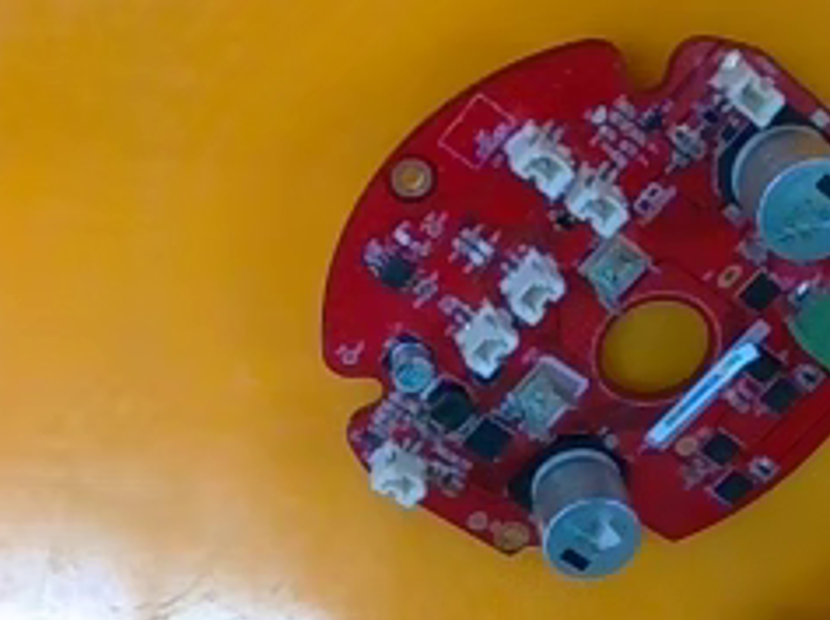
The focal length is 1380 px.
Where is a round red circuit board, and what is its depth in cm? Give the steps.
Pixel: (481, 288)
Edge pixels: (401, 503), (810, 95)
Span in the image = sqrt((810 - 401)^2 + (503 - 95)^2) = 578 px
Actual span: about 9.0 cm
Depth = focal length * actual span / span in the image = 1380 * 9.0 / 578 = 21.5 cm
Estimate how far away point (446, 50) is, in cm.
20.8
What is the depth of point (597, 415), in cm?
22.7
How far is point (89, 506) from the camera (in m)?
0.239
